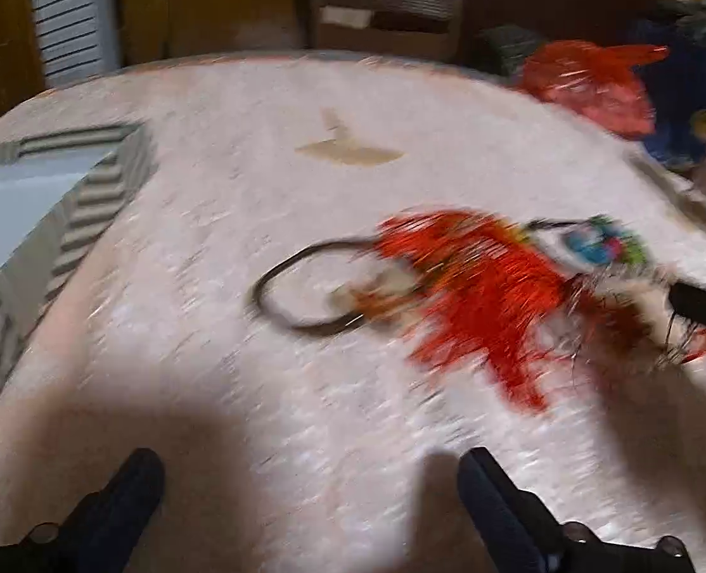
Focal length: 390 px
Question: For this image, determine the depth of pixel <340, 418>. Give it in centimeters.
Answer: 12.6 cm

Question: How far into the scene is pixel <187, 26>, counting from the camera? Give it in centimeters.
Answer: 78.1 cm

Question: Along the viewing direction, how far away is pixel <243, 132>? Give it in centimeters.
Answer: 28.0 cm

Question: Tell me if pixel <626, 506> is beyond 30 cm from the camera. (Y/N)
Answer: N

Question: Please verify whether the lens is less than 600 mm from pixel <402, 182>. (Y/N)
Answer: Y

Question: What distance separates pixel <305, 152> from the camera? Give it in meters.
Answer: 0.262 m

